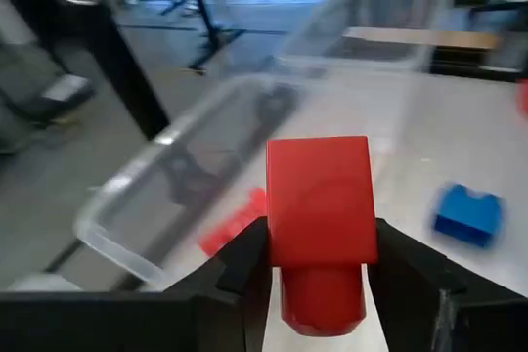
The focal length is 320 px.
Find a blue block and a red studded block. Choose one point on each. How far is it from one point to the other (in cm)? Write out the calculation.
Blue block: at (468, 215), depth ≈ 32.2 cm
Red studded block: at (321, 200), depth ≈ 9.4 cm
Offset in the image plane ≈ 18.1 cm
Depth offset = 32.2 − 9.4 = 22.8 cm
Total distance = √(offset in the image plane² + depth offset²) = √(18.1² + 22.8²) = 29.1 cm
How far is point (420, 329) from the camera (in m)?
0.066
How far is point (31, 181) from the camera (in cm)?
187.1
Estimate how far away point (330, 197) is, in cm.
9.4
